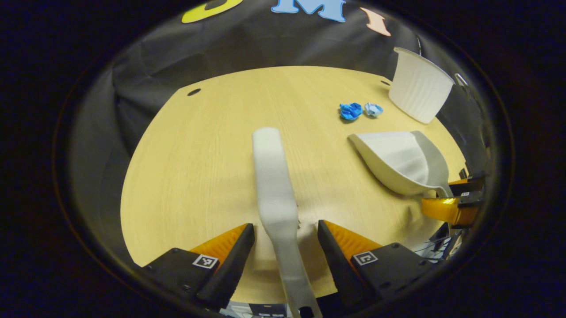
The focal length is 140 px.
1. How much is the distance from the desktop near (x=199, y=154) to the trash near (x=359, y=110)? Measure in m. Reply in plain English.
The direct distance between the desktop near (x=199, y=154) and the trash near (x=359, y=110) works out to 0.342 m.
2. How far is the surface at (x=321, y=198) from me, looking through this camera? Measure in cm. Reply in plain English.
The z-distance from the camera to the surface at (x=321, y=198) is 17.9 cm.
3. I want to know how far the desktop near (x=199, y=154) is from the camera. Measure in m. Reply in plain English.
The camera is separated from the desktop near (x=199, y=154) by 0.222 m.
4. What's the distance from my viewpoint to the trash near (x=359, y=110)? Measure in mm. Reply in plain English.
Seen from the camera, the trash near (x=359, y=110) lies at a depth of 258 mm.
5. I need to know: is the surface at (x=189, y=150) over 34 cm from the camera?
nope
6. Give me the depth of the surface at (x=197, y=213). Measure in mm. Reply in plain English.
In camera coordinates, the surface at (x=197, y=213) has a depth of 160 mm.
